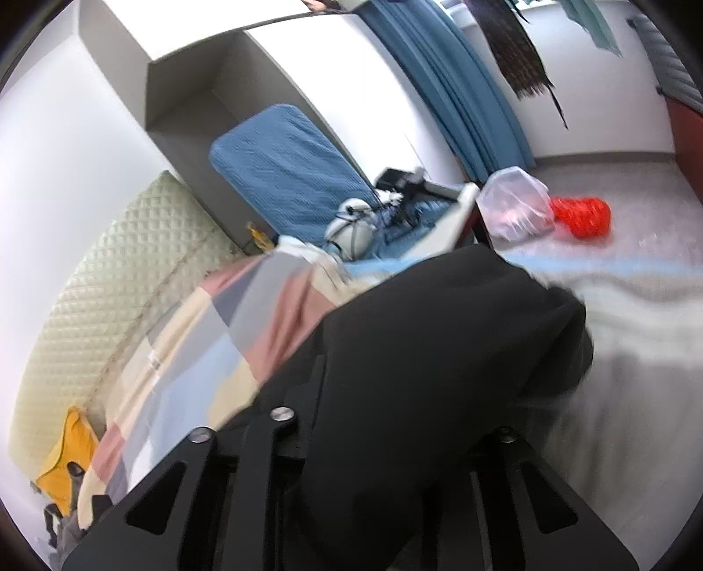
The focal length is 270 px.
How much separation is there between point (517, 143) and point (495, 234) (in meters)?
0.662

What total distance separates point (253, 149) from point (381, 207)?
393 millimetres

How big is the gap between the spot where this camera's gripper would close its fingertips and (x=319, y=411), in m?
0.052

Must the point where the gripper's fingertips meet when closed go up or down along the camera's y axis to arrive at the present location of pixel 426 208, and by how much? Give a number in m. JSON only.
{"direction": "up", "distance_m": 0.251}

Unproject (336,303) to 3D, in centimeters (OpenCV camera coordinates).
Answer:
(-1.3, 1.1, 28.0)

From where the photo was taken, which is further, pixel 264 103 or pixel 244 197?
pixel 264 103

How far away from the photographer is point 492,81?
0.906m

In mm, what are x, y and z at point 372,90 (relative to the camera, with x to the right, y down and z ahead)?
(95, -831, 878)

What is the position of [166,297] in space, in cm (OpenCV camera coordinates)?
(-68.3, 1.8, 84.2)

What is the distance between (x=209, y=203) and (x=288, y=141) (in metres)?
0.468

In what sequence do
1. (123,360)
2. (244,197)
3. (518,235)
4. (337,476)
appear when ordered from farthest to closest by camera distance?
(518,235)
(123,360)
(244,197)
(337,476)

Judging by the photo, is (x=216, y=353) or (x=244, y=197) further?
(x=244, y=197)

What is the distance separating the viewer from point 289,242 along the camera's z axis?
503 millimetres

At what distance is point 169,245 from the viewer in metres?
0.847

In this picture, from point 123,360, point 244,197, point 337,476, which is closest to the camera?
point 337,476

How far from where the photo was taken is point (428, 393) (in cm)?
7.4

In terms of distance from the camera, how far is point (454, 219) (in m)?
0.588

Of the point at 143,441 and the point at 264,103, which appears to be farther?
the point at 264,103

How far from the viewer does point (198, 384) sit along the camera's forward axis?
348 mm

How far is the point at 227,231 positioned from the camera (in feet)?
3.276

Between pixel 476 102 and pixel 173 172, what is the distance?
4.820ft

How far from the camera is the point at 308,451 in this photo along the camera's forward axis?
6.7cm

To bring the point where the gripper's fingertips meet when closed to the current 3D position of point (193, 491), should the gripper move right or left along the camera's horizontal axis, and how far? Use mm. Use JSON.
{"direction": "left", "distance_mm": 39}

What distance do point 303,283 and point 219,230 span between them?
823 mm

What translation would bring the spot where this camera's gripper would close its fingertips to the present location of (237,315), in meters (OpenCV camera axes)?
(-0.187, 0.002, 0.293)

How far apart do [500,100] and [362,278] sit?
141.9 cm

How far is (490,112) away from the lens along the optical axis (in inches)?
40.52
